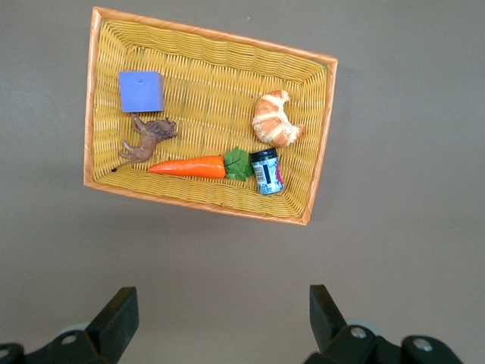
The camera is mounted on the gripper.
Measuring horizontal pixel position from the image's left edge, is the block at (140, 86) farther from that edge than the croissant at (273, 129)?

no

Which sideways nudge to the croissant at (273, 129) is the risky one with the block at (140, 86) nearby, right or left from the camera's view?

left

